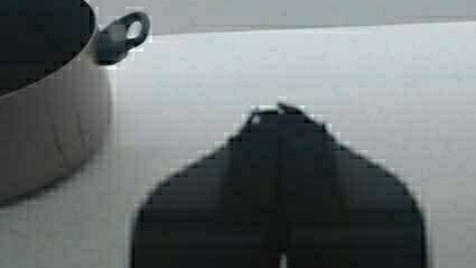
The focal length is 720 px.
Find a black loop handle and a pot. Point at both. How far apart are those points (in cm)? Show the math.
Black loop handle: at (114, 44), depth ≈ 74.7 cm
Pot: at (17, 132), depth ≈ 64.7 cm
Offset in the image plane ≈ 10.6 cm
Depth offset = 74.7 − 64.7 = 10.0 cm
Total distance = √(offset in the image plane² + depth offset²) = √(10.6² + 10.0²) = 14.6 cm
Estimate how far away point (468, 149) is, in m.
0.77
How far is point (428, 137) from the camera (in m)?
0.80
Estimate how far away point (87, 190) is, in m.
0.72
